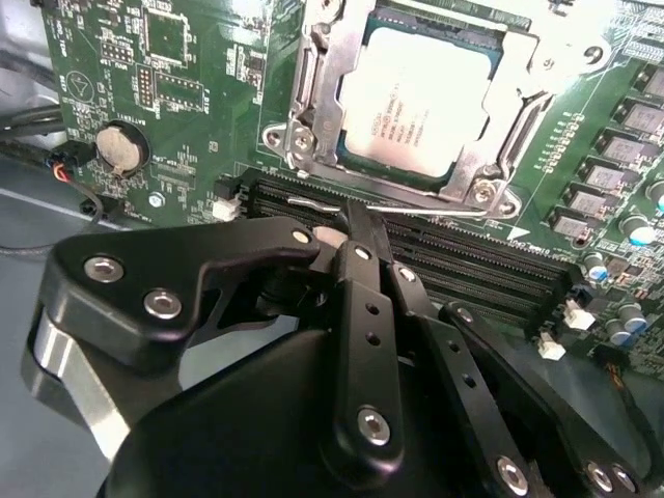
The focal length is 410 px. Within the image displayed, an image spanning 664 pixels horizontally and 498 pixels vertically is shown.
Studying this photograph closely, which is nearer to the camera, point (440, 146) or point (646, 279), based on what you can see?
point (440, 146)

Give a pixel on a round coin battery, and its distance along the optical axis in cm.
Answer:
[120,148], 17.6 cm

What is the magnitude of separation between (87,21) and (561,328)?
22.2cm

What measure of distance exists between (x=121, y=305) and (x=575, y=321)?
6.39 inches

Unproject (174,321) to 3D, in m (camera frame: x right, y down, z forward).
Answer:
(-0.026, 0.012, 0.069)

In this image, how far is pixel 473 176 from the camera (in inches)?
5.91

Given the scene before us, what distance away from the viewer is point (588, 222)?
0.508 ft

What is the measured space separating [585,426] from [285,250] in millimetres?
79

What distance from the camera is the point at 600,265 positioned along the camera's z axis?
0.157m

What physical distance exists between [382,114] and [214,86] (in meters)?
0.067

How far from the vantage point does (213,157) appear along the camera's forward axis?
0.175 meters

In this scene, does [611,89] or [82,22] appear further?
[82,22]

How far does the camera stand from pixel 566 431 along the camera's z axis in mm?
85

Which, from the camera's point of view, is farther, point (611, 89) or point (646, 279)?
point (646, 279)

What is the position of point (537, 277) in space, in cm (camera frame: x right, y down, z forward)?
(8.7, 1.3, 17.1)

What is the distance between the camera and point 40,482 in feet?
0.374

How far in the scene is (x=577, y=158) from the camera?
0.469 ft

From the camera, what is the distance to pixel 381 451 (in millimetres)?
60
